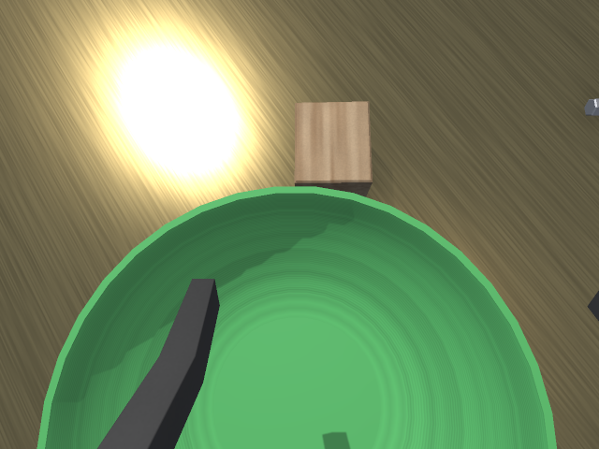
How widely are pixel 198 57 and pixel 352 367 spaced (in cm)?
19.6

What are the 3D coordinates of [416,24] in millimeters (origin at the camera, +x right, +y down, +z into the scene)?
(71, -121, 227)

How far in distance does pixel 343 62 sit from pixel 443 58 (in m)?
0.058

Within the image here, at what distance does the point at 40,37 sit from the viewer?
235mm

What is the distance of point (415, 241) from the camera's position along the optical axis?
0.157m

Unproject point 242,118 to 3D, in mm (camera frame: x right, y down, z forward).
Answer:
(-33, -61, 217)

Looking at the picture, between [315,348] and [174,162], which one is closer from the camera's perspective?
[315,348]

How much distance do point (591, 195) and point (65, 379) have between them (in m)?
0.263

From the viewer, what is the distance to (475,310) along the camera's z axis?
152mm

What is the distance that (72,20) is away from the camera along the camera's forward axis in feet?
0.779

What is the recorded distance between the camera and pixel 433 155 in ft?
0.681

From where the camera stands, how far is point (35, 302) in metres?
0.198

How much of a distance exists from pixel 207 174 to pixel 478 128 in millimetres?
154

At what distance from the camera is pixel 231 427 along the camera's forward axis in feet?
0.579

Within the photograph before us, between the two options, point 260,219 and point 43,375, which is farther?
point 43,375

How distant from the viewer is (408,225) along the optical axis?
152 mm

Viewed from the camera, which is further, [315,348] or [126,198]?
[126,198]
